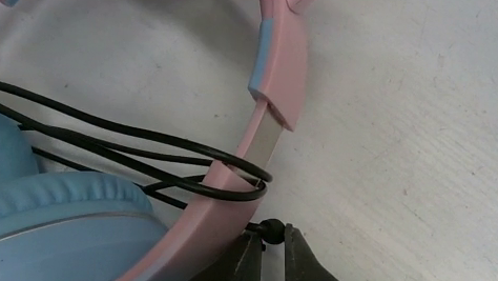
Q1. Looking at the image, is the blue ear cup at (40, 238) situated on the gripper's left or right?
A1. left

